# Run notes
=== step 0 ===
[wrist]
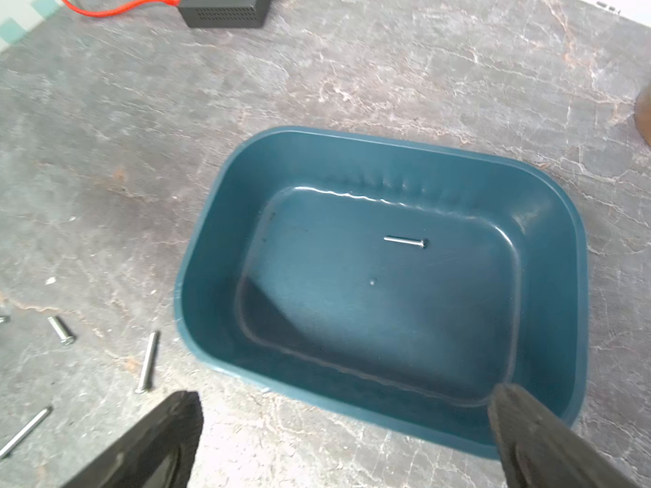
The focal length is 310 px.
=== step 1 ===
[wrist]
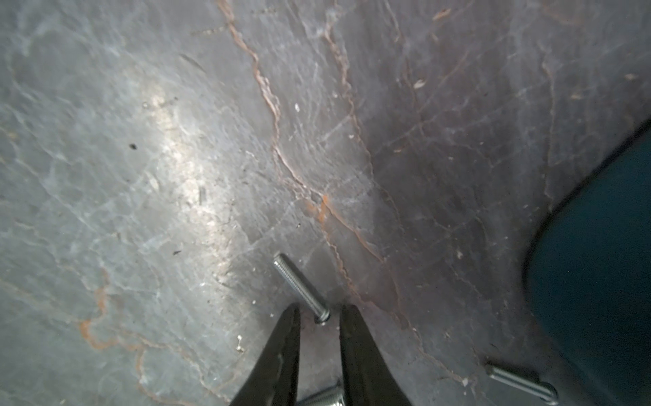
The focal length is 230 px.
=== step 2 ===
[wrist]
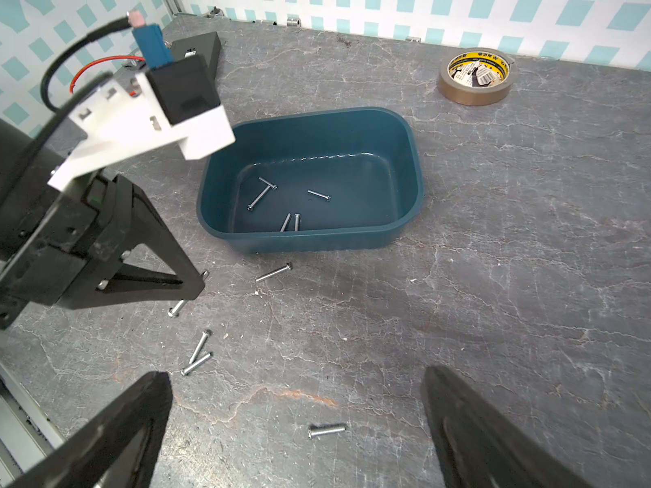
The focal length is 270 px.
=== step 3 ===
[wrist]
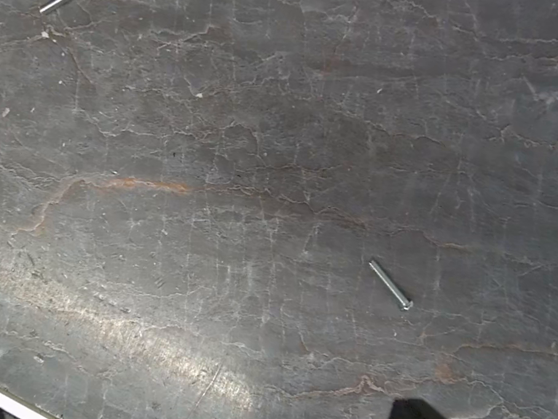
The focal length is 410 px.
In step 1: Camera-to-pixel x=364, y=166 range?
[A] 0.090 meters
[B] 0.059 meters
A
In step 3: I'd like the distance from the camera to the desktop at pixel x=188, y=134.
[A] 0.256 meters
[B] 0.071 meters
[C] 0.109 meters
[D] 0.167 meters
A
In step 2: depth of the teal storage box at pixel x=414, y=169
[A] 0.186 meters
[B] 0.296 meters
B
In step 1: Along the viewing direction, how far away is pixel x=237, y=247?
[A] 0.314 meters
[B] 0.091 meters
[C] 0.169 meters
B
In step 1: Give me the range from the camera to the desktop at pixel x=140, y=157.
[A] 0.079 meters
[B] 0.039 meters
A
